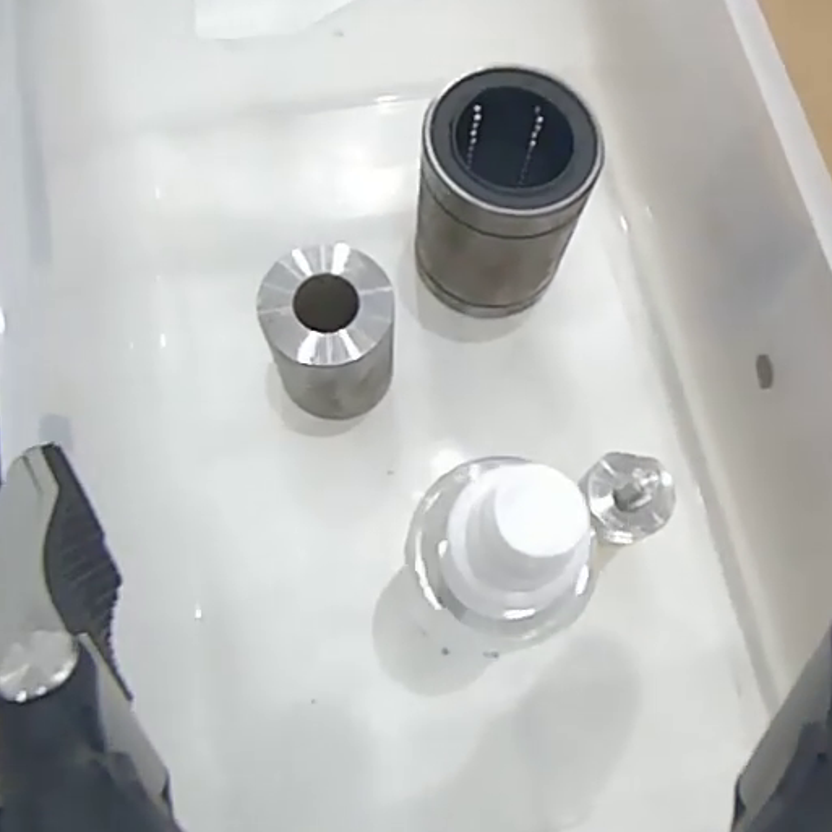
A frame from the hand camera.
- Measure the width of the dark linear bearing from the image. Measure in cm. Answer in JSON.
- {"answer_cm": 4.7}
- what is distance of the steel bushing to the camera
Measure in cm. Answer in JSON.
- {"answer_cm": 23.1}
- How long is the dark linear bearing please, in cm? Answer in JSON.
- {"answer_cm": 7.9}
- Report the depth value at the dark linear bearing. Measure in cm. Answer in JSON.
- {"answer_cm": 21.1}
